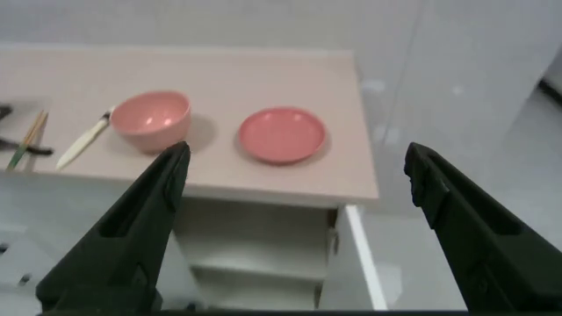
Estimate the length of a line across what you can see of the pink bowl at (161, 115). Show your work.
Actual size: about 14.3 cm
Edge pixels: (122, 136), (188, 101)
Size in pixels = sqrt((188 - 122)^2 + (136 - 101)^2) = 75 px
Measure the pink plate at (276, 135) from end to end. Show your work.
Actual size: about 16.8 cm
Edge pixels: (239, 135), (325, 135)
Size in pixels = 325 - 239 = 86 px
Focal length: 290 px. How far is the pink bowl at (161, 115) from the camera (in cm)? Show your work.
Distance = focal length * actual size / size in pixels = 290 * 14.3 / 75 = 55.3 cm
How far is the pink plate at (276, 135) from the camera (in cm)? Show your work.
Distance = focal length * actual size / size in pixels = 290 * 16.8 / 86 = 56.7 cm
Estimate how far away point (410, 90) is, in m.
0.97
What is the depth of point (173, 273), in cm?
80.0
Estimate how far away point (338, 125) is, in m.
0.61
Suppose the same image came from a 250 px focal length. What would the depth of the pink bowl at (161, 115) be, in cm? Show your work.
Distance = focal length * actual size / size in pixels = 250 * 14.3 / 75 = 47.7 cm
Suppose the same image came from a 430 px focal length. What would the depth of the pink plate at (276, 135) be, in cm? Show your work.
Distance = focal length * actual size / size in pixels = 430 * 16.8 / 86 = 84.0 cm
